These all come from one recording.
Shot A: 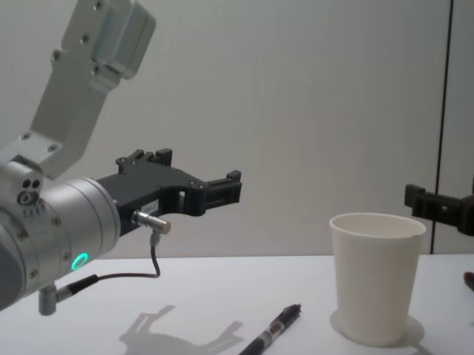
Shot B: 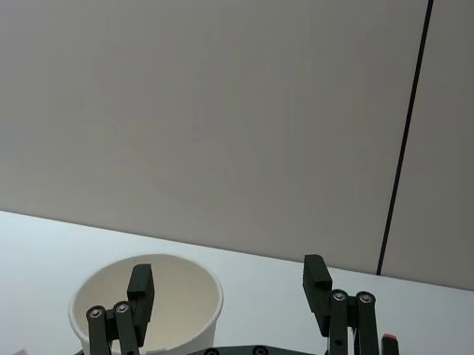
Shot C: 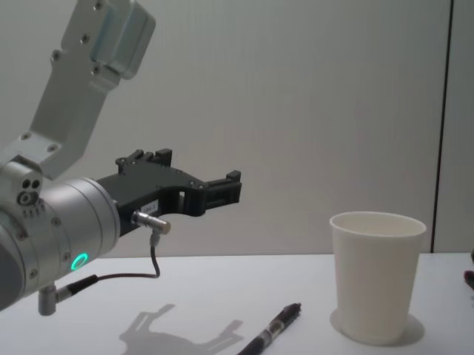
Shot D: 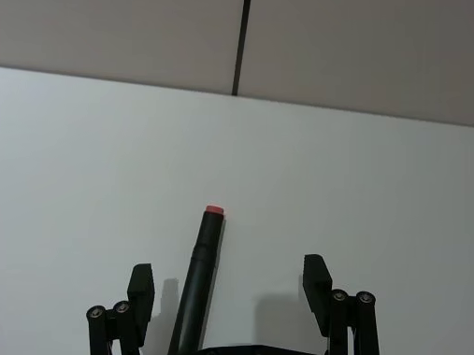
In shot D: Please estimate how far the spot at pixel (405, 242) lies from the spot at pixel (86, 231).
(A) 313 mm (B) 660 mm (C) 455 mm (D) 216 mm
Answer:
(D) 216 mm
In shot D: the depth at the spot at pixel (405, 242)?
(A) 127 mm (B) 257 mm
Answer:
(B) 257 mm
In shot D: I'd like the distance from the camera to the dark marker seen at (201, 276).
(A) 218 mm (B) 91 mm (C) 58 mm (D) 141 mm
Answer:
(A) 218 mm
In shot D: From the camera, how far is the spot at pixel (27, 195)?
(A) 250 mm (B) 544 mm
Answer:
(A) 250 mm
